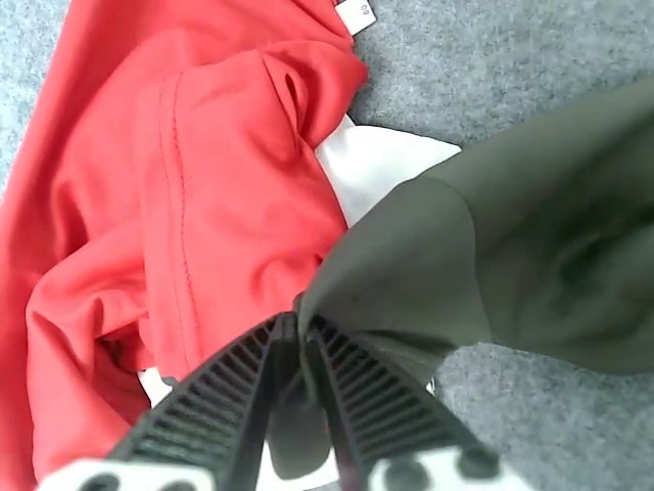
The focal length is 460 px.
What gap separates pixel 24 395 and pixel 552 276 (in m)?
0.228

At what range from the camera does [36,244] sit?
6.80 inches

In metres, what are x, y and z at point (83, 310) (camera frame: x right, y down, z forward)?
(-0.089, 0.023, 0.170)

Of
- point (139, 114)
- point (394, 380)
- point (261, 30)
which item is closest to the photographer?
point (394, 380)

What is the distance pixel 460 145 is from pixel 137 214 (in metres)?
0.147

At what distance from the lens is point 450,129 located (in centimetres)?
22.0

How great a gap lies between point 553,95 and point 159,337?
0.663ft

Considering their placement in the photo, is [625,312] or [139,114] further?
[625,312]

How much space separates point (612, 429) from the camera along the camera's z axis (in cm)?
21.7

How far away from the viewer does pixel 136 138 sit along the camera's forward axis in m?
0.159

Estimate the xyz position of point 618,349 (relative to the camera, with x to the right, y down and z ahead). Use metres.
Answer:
(0.127, 0.045, 0.201)

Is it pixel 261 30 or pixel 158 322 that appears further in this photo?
pixel 261 30

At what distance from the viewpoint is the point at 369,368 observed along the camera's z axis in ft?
0.343

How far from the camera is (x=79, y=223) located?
0.608 ft

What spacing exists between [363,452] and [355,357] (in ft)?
0.098

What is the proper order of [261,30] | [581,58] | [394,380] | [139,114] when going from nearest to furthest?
[394,380] → [139,114] → [261,30] → [581,58]

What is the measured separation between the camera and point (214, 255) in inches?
6.40

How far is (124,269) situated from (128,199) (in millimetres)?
27

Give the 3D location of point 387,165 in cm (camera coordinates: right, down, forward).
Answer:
(2.6, -3.4, 19.3)

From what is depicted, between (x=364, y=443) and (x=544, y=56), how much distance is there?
0.675 feet

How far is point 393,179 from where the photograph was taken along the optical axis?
194 mm

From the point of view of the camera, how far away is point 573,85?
0.216 metres
